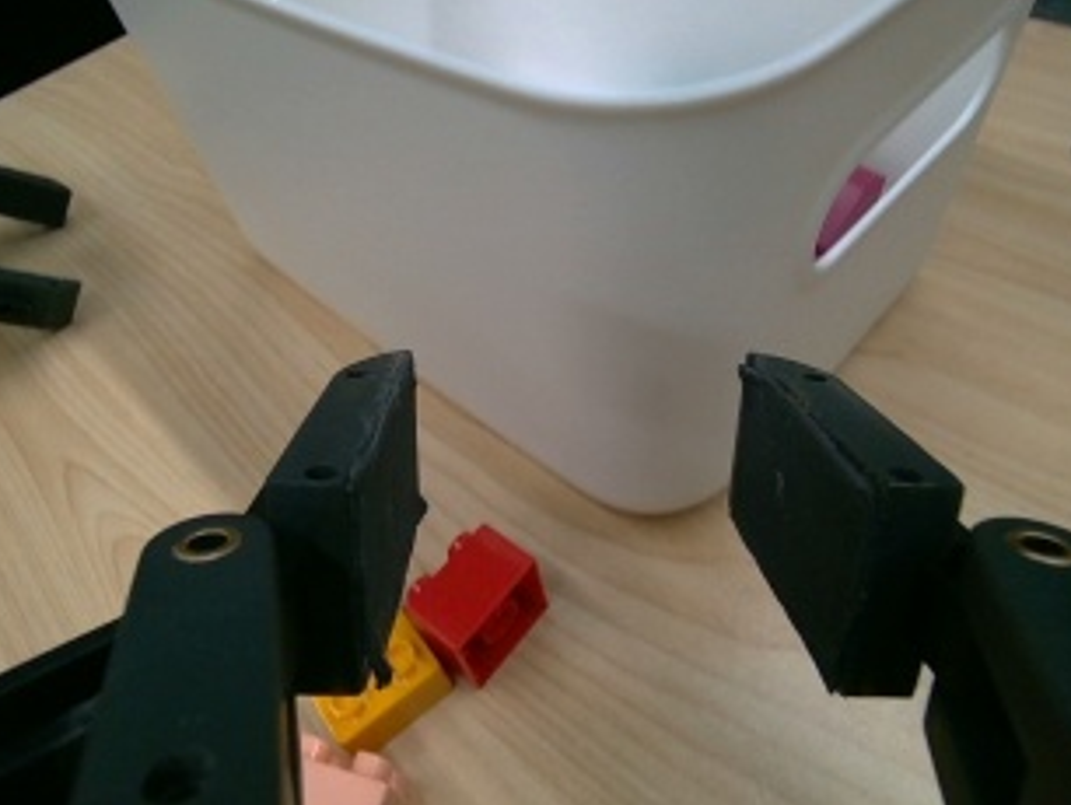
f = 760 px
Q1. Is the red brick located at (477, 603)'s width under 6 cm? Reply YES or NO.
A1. YES

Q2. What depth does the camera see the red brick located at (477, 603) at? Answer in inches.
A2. 7.6 in

